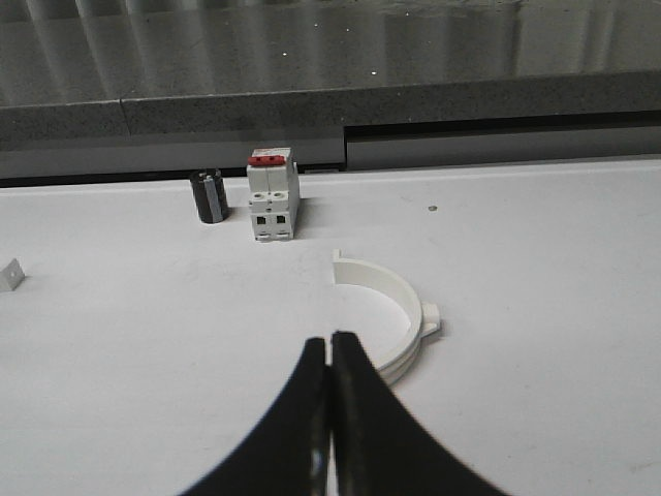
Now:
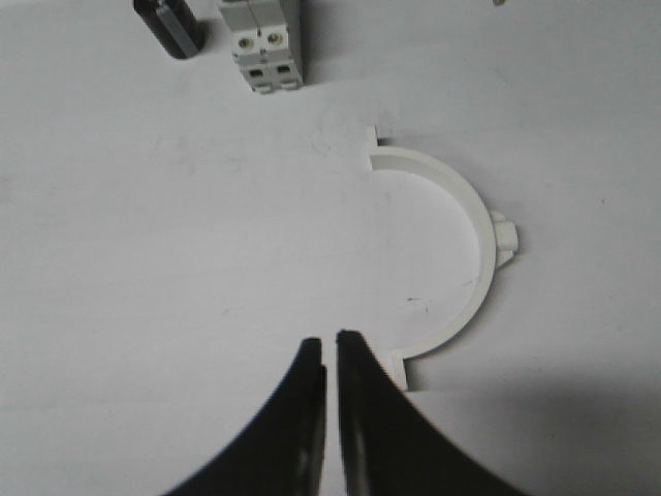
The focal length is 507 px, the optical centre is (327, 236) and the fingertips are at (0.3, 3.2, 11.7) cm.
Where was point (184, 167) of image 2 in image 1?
[190, 277]
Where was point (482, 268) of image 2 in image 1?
[409, 331]
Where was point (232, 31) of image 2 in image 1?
[252, 191]
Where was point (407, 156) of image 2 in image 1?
[361, 264]
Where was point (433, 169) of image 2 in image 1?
[381, 272]
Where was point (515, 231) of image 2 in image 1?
[437, 310]
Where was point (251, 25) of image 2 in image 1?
[265, 189]
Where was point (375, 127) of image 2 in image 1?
[339, 250]
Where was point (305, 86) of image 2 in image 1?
[293, 239]
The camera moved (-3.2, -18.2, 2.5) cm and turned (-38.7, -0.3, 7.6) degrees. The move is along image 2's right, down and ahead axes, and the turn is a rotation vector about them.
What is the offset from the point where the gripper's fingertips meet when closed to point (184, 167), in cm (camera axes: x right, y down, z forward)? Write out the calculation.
Same point in image 1: (190, 277)
Lens distortion: small
With the camera's turn undone = (190, 277) rotated by (38.7, 0.3, -7.6) degrees = (149, -82)
Disparity in y = -82 - 167 = -249 px
Pixels from centre = -82 - 236 = -318 px
Depth = (focal length × move down - pixels from centre × move ahead) / disparity = (507 × (-18.2) - (-318) × 2.5) / (-249) = (-9227.4 - (-795)) / (-249) = -8432.4 / (-249) = 33.9 cm
Right of the camera = (x - centre x) × depth / focal length = (184 - 327) × 33.9 / 507 = -9.6 cm
Down from the camera = (y - centre y) × depth / focal length = (167 - 236) × 33.9 / 507 = -4.6 cm
Offset = (right, down, depth) - fingertips = (-9.6, -4.6, 33.9) - (0.3, 3.2, 11.7) = (-9.9, -7.8, 22.2) cm
Is that point where the fingertips would close? no
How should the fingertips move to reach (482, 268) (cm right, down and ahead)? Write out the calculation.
Same point in image 1: (409, 331)
Lens distortion: small
With the camera's turn undone = (409, 331) rotated by (38.7, 0.3, -7.6) degrees = (410, -48)
Disparity in y = -48 - 268 = -316 px
Pixels from centre = -48 - 236 = -284 px
Depth = (focal length × move down - pixels from centre × move ahead) / disparity = (507 × (-18.2) - (-284) × 2.5) / (-316) = (-9227.4 - (-710)) / (-316) = -8517.4 / (-316) = 27.0 cm
Right of the camera = (x - centre x) × depth / focal length = (482 - 327) × 27.0 / 507 = 8.3 cm
Down from the camera = (y - centre y) × depth / focal length = (268 - 236) × 27.0 / 507 = 1.7 cm
Offset = (right, down, depth) - fingertips = (8.3, 1.7, 27.0) - (0.3, 3.2, 11.7) = (8.0, -1.5, 15.3) cm
Is that point where the fingertips would close? no
